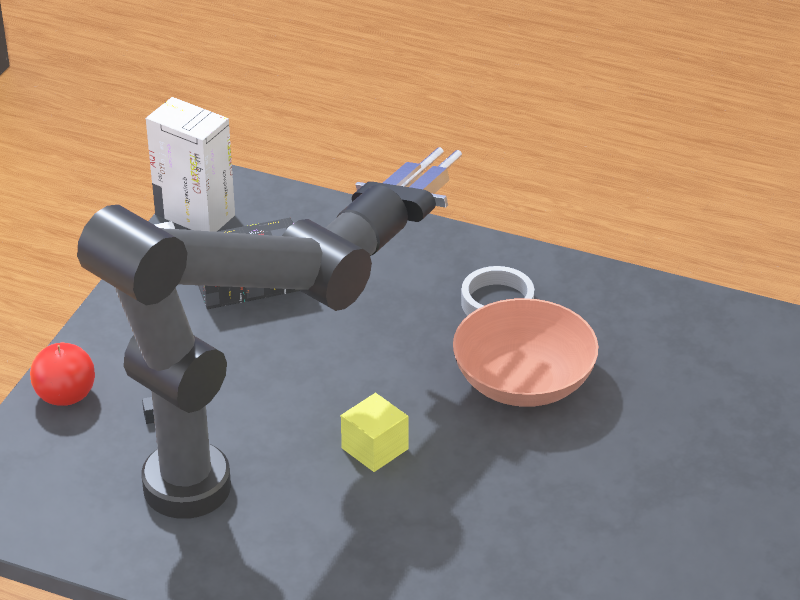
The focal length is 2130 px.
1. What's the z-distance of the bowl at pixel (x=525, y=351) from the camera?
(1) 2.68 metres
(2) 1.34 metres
(1) 2.68 metres
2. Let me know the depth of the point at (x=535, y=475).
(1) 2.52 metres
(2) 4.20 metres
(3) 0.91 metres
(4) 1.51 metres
(1) 2.52 metres
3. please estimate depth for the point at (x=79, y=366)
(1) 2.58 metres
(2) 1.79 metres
(1) 2.58 metres
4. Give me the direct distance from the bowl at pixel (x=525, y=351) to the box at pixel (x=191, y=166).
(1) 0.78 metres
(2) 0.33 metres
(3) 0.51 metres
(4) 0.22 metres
(3) 0.51 metres
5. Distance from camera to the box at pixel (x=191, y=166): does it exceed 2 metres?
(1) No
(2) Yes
(2) Yes
